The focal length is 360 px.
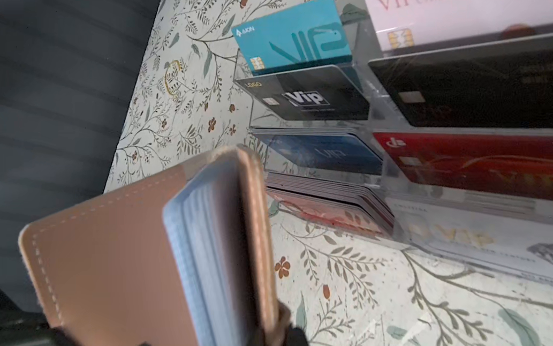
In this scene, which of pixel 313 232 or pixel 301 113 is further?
pixel 313 232

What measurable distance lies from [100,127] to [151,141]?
0.629 ft

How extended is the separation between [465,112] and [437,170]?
0.106ft

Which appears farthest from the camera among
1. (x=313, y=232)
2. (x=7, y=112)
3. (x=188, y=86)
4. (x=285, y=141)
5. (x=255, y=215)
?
(x=7, y=112)

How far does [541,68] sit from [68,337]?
7.21 inches

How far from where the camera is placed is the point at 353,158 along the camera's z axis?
0.220m

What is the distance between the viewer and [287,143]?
0.245m

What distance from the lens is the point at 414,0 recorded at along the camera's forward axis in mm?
147

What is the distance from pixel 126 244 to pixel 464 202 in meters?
0.145

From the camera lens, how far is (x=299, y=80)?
0.670ft

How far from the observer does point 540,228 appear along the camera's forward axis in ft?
0.487

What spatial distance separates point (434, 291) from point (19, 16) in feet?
2.242

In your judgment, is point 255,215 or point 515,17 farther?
point 515,17

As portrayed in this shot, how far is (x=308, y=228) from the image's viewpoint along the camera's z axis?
0.300 metres

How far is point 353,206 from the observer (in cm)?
20.8

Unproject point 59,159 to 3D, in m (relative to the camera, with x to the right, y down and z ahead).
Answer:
(-0.384, -0.024, 0.641)

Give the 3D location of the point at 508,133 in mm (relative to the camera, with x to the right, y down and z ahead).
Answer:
(90, -15, 139)

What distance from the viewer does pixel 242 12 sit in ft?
1.436

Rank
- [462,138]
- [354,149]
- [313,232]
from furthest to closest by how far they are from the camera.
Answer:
[313,232], [354,149], [462,138]

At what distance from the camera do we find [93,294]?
0.121 m

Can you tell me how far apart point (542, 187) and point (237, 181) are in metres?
0.145

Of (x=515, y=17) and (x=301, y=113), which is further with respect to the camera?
(x=301, y=113)

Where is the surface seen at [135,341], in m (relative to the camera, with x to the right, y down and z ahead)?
(-0.048, 0.053, 0.129)
